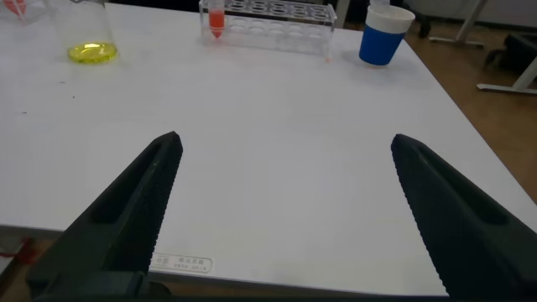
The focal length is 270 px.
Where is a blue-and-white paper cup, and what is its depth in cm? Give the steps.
Pixel: (388, 20)
Edges: (364, 31), (402, 39)
Apparent size = √((402 − 364)² + (39 − 31)²) = 39 px
True size ≈ 6.4 cm
Depth = focal length × true size / apparent size = 270 × 6.4 / 39 = 44.3 cm
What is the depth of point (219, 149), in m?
0.312
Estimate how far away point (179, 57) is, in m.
0.467
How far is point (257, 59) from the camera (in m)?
0.483
